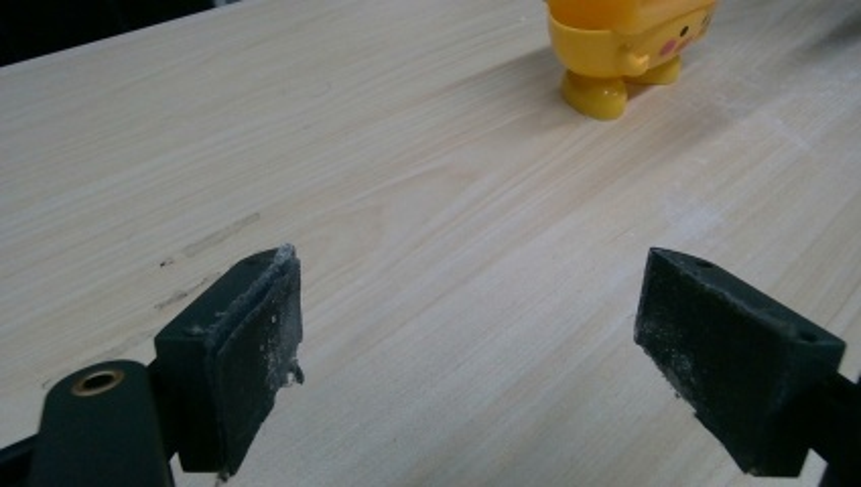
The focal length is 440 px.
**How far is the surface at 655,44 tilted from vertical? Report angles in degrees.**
About 0°

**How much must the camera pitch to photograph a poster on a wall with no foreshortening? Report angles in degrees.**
About 50°

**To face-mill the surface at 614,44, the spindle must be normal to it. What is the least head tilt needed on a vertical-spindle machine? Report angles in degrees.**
About 80°

